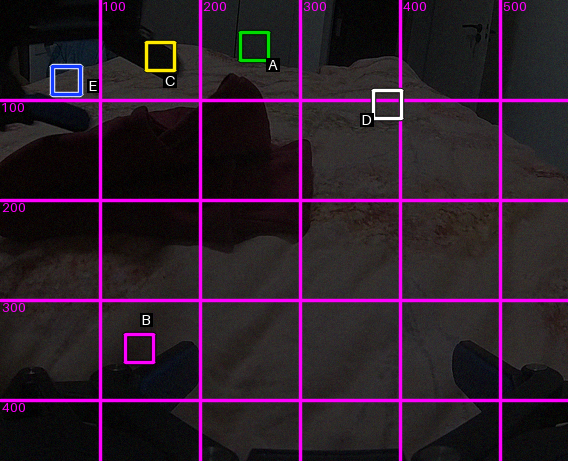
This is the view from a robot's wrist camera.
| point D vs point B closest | point B |
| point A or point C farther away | point A |
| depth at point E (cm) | 117 |
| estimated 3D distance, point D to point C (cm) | 62 |
